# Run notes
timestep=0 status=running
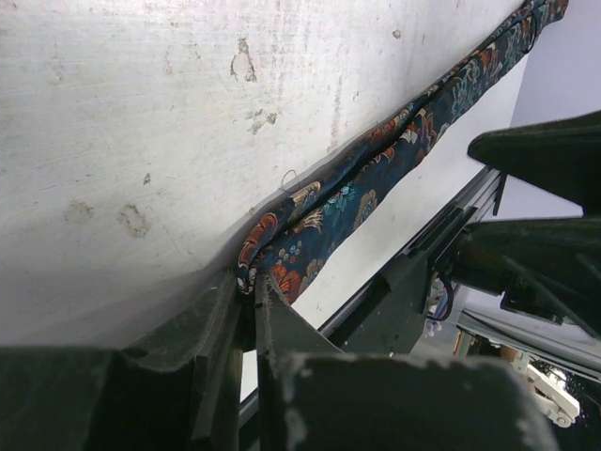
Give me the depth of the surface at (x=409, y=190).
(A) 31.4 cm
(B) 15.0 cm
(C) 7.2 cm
(A) 31.4 cm
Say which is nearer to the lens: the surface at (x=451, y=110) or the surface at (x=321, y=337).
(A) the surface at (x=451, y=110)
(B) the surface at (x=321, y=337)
(B) the surface at (x=321, y=337)
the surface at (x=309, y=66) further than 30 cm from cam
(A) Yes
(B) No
(B) No
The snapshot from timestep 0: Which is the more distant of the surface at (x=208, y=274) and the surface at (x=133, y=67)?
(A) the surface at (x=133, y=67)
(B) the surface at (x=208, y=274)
(B) the surface at (x=208, y=274)
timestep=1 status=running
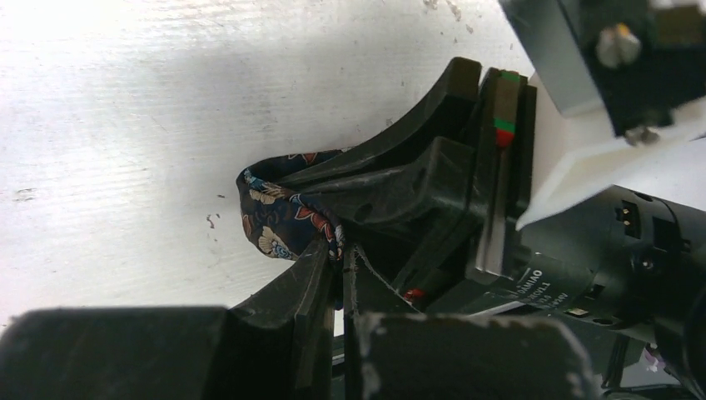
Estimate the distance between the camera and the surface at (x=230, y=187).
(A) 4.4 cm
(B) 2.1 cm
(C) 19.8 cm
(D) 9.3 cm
(C) 19.8 cm
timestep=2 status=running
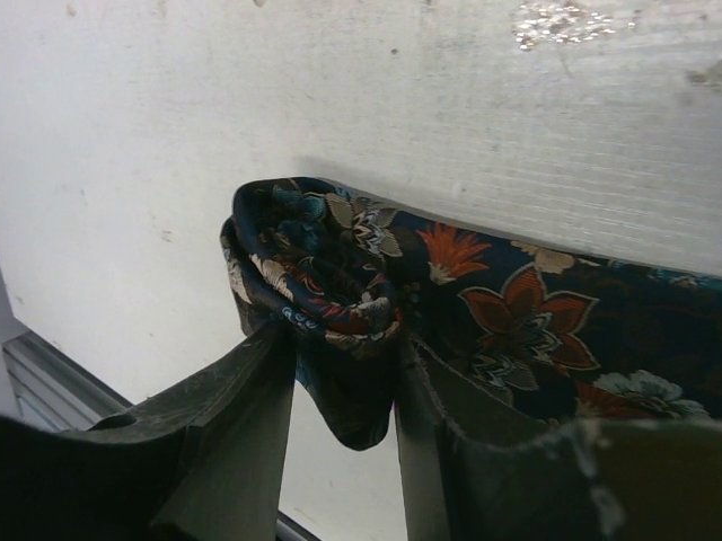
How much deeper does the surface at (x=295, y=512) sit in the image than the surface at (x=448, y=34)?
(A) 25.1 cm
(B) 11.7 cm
(B) 11.7 cm
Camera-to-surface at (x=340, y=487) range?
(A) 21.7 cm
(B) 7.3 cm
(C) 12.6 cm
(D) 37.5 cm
(A) 21.7 cm
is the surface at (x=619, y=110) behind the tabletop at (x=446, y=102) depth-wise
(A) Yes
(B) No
(B) No
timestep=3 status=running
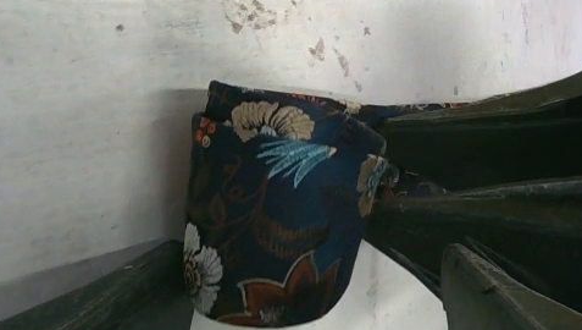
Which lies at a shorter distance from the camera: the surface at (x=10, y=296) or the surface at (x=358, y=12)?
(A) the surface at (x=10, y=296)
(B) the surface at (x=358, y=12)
(A) the surface at (x=10, y=296)
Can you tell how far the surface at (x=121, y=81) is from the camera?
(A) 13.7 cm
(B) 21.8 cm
(A) 13.7 cm
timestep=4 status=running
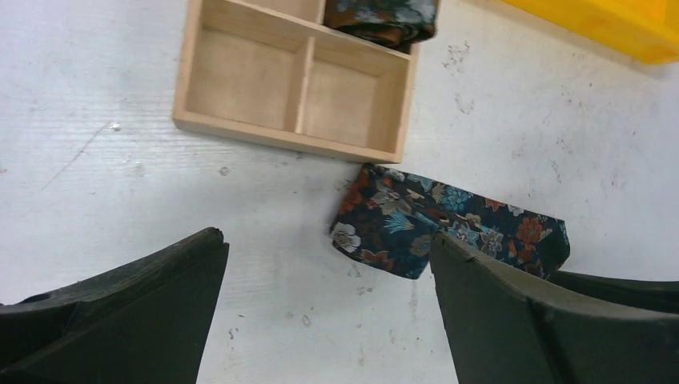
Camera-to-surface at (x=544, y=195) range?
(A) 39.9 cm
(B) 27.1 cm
(A) 39.9 cm
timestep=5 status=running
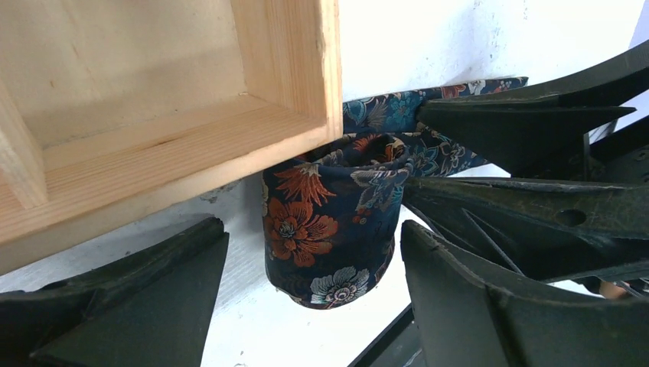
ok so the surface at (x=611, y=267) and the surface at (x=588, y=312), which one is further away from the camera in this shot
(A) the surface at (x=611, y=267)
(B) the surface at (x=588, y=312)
(A) the surface at (x=611, y=267)
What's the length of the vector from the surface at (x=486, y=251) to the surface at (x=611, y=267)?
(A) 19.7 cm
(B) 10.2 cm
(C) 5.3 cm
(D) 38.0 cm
(C) 5.3 cm
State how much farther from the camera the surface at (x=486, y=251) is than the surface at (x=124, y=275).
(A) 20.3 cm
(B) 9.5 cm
(B) 9.5 cm
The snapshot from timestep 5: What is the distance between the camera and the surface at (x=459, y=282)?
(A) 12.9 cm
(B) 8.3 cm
(B) 8.3 cm
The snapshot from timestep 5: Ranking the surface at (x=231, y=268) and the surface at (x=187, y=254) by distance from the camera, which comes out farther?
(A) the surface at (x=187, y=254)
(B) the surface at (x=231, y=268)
(B) the surface at (x=231, y=268)
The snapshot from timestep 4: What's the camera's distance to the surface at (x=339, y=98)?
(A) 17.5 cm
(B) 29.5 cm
(B) 29.5 cm
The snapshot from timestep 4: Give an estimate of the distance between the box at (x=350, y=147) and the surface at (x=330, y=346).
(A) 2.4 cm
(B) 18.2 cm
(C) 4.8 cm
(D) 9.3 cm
(B) 18.2 cm
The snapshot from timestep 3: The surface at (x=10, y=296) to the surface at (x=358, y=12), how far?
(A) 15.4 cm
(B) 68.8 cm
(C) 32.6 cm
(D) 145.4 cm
(A) 15.4 cm
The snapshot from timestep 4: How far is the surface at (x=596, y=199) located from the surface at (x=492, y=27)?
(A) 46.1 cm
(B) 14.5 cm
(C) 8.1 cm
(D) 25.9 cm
(D) 25.9 cm
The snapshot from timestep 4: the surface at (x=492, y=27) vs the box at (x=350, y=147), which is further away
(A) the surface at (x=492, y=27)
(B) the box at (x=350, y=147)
(A) the surface at (x=492, y=27)
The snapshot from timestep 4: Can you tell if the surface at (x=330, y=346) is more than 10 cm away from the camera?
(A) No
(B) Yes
(B) Yes
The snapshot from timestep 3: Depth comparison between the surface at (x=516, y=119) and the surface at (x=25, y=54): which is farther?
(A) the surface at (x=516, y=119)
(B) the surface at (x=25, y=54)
(A) the surface at (x=516, y=119)
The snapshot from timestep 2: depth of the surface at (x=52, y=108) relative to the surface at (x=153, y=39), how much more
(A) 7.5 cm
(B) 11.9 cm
(A) 7.5 cm
